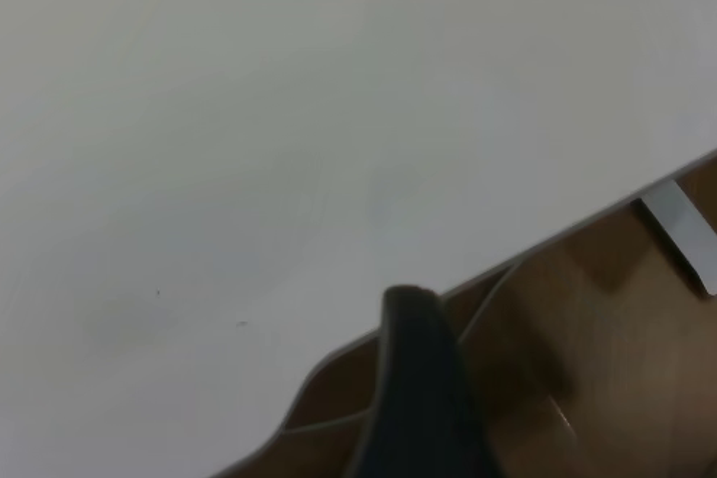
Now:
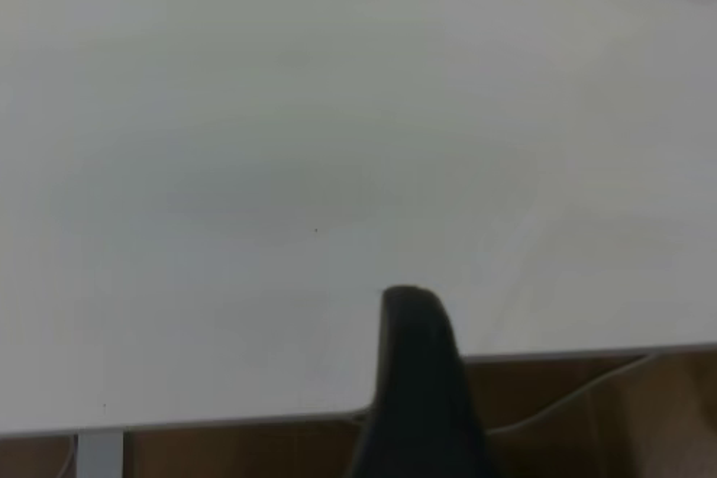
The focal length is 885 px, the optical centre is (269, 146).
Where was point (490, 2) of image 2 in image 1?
[235, 11]
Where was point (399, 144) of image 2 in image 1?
[205, 177]
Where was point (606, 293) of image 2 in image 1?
[439, 235]
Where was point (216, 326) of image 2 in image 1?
[98, 431]
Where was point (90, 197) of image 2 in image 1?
out of view
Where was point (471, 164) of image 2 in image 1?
[277, 168]
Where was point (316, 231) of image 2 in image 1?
[159, 293]
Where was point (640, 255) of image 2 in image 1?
[454, 188]
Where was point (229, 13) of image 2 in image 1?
out of view
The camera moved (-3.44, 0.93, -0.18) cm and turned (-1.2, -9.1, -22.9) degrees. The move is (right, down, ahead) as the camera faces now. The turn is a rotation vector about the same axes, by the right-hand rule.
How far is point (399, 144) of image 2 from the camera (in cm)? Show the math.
In image 1: (205, 177)
Lens distortion: small
Corrected for the turn = (205, 177) rotated by (1.2, 9.1, 22.9) degrees = (339, 159)
Disparity in x = 339 - 399 = -60 px
Pixels from centre = 339 - 269 = 70 px
Depth = (focal length * move right - pixels from centre * move ahead) / disparity = (885 * (-3.44) - 70 * (-0.18)) / (-60) = (-3044.4 - (-12.6)) / (-60) = -3031.8 / (-60) = 50.5 cm
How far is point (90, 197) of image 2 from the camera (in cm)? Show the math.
In image 1: out of view, so can't triangulate
Depth ≈ 49.4 cm
